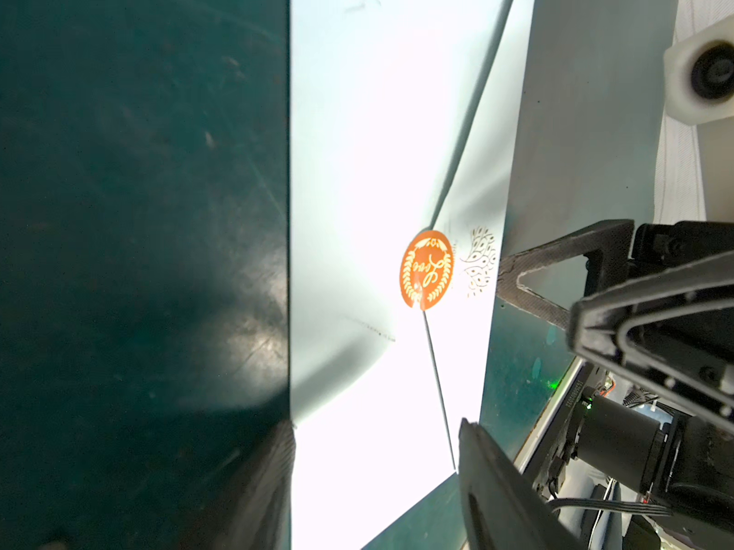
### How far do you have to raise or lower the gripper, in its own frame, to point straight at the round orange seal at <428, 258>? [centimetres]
up 3.3

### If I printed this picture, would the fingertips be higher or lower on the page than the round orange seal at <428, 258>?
lower

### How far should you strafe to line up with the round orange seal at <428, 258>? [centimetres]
right 2.0

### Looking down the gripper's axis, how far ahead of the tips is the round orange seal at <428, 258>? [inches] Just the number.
2.0

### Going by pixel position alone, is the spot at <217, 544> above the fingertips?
no

